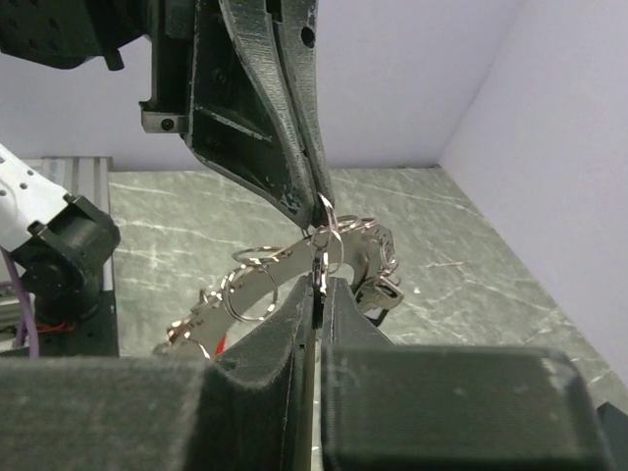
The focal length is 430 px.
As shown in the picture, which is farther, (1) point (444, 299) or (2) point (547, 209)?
(2) point (547, 209)

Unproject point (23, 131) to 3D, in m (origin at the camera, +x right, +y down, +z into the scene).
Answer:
(-0.432, -0.154, 0.657)

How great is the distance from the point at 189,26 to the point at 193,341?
13.4cm

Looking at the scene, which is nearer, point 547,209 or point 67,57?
point 67,57

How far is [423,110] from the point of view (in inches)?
35.00

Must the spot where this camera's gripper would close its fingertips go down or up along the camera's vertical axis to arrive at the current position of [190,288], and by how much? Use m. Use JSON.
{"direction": "down", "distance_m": 0.054}

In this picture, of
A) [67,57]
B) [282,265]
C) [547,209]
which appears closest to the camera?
[282,265]

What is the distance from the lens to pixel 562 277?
73.5 centimetres

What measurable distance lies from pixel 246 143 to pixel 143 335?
0.41 metres

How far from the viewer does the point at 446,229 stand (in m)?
0.82

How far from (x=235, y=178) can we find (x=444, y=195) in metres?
0.78

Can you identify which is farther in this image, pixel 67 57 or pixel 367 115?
pixel 367 115

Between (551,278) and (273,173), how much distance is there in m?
0.74

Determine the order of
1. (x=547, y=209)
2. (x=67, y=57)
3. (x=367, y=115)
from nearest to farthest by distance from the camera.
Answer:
(x=67, y=57)
(x=547, y=209)
(x=367, y=115)

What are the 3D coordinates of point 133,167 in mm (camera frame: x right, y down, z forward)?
(-309, -118, 753)

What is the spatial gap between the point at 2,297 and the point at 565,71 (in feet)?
2.93

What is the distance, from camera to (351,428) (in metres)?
0.03

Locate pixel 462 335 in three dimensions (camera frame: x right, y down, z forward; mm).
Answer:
(228, 152, 638)

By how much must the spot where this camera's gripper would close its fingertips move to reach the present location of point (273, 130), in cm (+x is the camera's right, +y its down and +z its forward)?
(-2.1, -6.2, 2.8)

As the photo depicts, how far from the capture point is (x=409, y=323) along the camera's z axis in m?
0.63

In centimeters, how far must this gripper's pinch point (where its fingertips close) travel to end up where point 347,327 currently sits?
5.5

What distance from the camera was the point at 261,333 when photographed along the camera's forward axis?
93 mm

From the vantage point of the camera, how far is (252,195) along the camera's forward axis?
755 millimetres

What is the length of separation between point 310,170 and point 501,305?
0.64 metres

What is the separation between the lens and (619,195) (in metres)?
0.64

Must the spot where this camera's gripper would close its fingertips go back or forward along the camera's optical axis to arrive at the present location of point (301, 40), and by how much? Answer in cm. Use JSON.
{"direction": "forward", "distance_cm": 3.2}

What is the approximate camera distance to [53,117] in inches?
25.78
